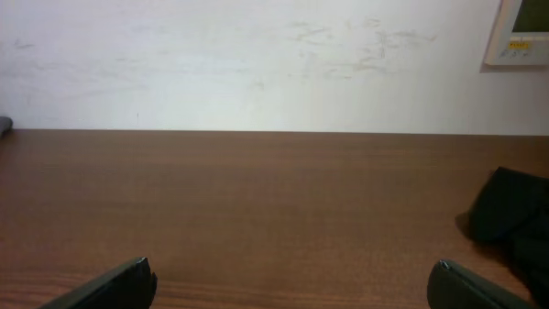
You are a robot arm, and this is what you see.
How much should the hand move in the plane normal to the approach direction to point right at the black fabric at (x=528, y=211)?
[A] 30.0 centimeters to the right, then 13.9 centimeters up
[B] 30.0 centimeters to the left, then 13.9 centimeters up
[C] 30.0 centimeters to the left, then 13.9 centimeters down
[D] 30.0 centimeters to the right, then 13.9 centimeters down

[D]

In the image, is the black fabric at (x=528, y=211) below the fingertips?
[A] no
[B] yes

[A]

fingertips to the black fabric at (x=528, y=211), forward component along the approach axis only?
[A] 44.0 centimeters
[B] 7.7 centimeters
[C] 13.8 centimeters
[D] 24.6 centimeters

[D]

